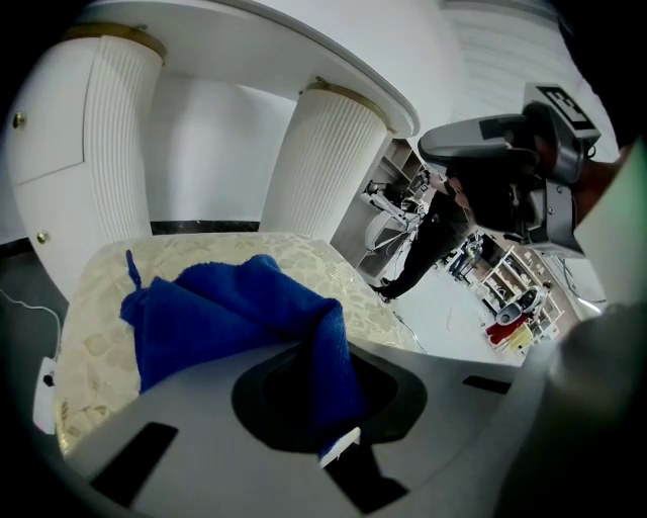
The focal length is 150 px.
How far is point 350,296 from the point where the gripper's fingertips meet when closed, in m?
0.065

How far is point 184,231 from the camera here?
0.627 meters

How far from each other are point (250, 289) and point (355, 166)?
418 mm

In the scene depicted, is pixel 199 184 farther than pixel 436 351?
No

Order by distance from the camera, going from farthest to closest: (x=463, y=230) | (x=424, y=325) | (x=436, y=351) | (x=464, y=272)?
(x=464, y=272) > (x=424, y=325) > (x=436, y=351) > (x=463, y=230)

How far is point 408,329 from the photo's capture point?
4.219 feet

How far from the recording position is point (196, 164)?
0.483m

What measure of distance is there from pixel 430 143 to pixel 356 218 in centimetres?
102.1

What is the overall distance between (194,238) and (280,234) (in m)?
0.111

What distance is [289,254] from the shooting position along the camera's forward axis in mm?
184

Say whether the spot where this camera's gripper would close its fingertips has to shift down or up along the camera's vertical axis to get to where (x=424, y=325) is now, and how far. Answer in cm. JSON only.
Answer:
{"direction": "down", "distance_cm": 65.6}

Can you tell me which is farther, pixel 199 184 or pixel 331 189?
pixel 199 184

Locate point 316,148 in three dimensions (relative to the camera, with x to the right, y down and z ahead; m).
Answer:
(-0.013, -0.281, 0.329)

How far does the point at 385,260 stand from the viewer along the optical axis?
1.496 m

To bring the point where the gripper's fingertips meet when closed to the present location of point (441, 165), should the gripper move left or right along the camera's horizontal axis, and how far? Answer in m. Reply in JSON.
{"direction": "right", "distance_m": 0.109}

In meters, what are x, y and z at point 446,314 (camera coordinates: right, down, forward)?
(1.784, 0.763, 1.783)

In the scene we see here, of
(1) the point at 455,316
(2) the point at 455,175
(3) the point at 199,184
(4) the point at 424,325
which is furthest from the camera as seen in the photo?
(1) the point at 455,316

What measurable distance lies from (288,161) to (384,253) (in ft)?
3.401

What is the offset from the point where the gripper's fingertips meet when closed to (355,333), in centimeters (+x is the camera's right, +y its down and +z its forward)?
(2.3, 1.4, 2.3)

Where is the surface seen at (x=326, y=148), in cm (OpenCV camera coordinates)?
(0.9, -28.0, 32.8)

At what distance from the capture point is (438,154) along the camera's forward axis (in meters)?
0.102

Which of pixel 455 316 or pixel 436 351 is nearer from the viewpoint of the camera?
pixel 436 351

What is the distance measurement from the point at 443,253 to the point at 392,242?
1.275 feet

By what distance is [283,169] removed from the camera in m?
0.384

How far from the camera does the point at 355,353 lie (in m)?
0.079

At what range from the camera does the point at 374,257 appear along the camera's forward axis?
5.132ft

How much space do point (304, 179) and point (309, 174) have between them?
0.063ft
